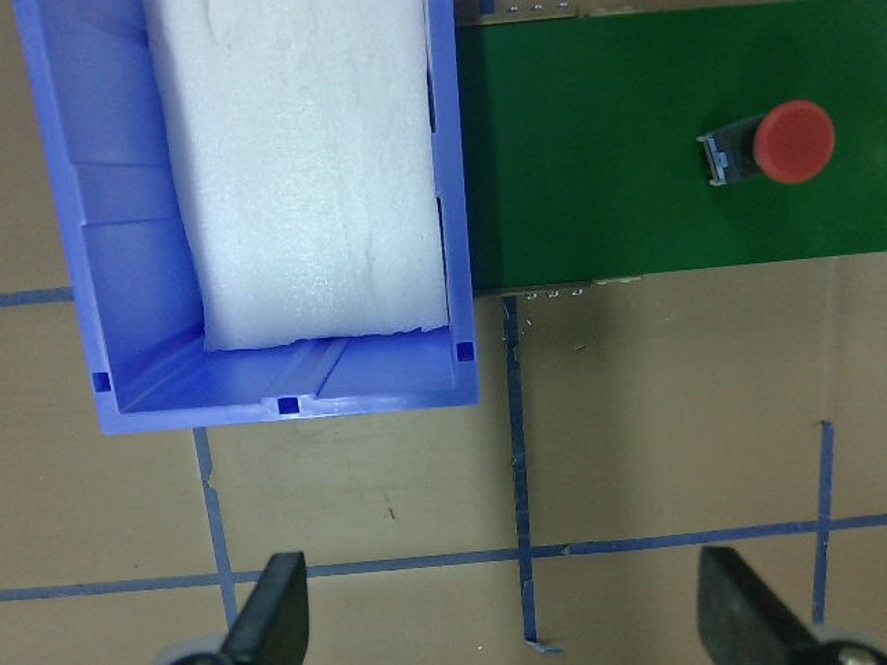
Prompt: what sideways move puts the gripper in line with the red button at (x=793, y=142)? Reply in plain English.
Response: 16.8 cm to the right to line up with the red button at (x=793, y=142).

Prompt: How far ahead, along the approach direction, is the red button at (x=793, y=142) from the gripper fingers? Reply in plain English.
Response: 19.5 cm along the approach axis.

